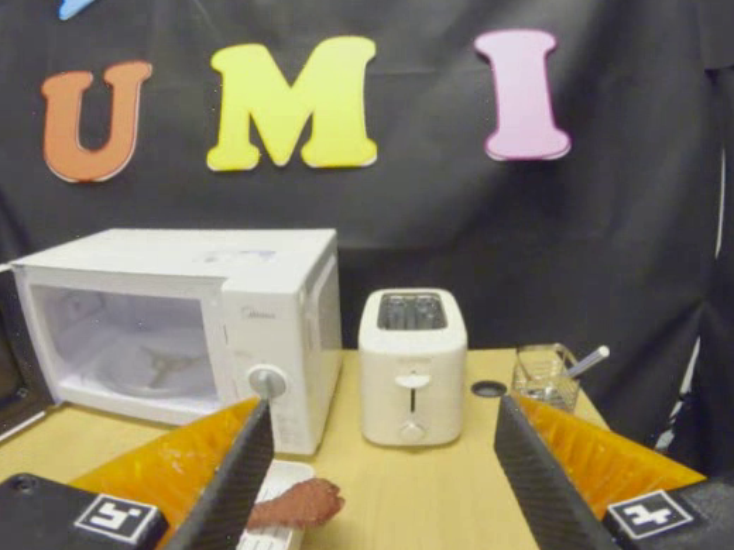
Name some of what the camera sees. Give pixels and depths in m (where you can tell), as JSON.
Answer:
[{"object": "glass", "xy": [545, 373]}, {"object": "white toaster", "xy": [411, 364], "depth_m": 0.491}, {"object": "small white tray", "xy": [273, 542], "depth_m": 0.311}]

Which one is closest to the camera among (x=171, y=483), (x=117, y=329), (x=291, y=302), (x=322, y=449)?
(x=171, y=483)

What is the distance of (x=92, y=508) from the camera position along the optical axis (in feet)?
0.230

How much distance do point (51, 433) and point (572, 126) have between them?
3.509 ft

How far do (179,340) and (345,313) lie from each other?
1.096 ft

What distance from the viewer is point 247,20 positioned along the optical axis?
30.90 inches

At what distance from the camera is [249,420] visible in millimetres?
135

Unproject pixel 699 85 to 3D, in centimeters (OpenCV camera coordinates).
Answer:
(71.7, -43.3, 69.3)

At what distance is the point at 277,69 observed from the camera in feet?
2.679

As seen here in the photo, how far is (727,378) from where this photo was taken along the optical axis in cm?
68.5

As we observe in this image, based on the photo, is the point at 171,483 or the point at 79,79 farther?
the point at 79,79

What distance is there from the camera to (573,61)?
0.733 m

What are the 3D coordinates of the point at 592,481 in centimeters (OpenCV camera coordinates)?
(5.6, 6.1, 9.4)

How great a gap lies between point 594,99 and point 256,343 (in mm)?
794

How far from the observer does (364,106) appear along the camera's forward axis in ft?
2.697

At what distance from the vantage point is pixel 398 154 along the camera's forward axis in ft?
2.735

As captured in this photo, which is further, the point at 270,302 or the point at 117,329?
the point at 117,329

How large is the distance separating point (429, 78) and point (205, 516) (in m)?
0.874
